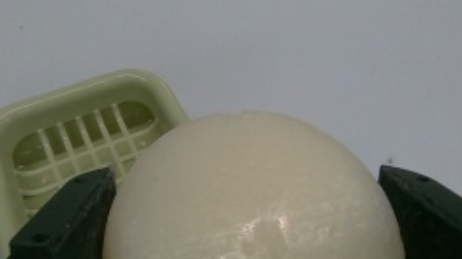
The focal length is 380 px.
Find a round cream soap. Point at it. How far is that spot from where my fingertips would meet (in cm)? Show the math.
Where the fingertips would meet: at (239, 194), depth ≈ 11.4 cm
Round cream soap: at (254, 252), depth ≈ 7.0 cm
Ahead = object depth − fingertip depth = 7.0 − 11.4 = -4.4 cm
Right of the fingertips ≈ -0.1 cm
Down from the fingertips ≈ 0.8 cm
Straight-line distance = √(ahead² + right² + down²) = √((-4.4)² + (-0.1)² + 0.8²) = 4.5 cm
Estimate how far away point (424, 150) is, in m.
0.206
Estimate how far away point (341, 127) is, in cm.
20.9
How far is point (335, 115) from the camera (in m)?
0.213
